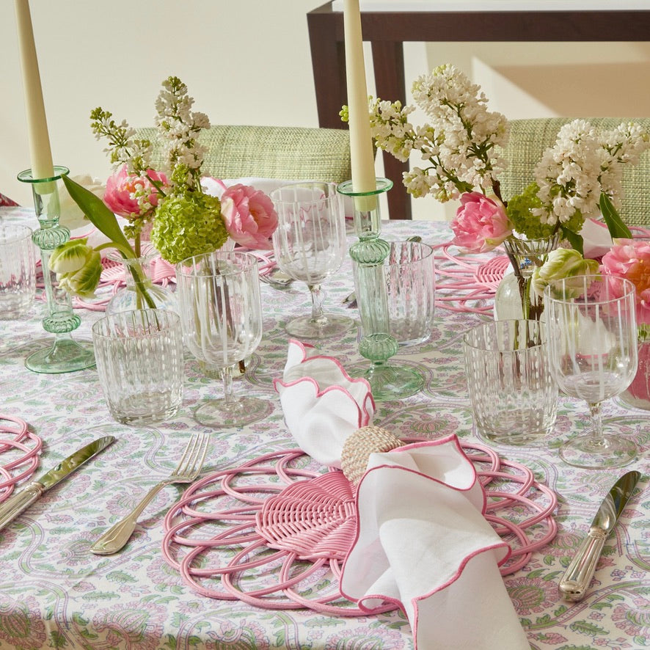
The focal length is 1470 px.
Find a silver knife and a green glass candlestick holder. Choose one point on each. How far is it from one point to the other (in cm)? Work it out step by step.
Silver knife: pixel (596, 538), depth ≈ 129.4 cm
Green glass candlestick holder: pixel (376, 299), depth ≈ 161.6 cm
Difference across the image ≈ 28.2 cm
Depth difference = 161.6 − 129.4 = 32.2 cm
Total distance = √(difference across the image² + depth difference²) = √(28.2² + 32.2²) = 42.8 cm
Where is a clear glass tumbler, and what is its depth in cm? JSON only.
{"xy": [510, 381], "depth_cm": 144.1}
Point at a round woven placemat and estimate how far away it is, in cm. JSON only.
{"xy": [315, 530], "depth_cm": 134.4}
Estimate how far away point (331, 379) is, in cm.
156.0
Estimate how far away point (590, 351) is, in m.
1.395
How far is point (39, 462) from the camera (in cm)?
152.2
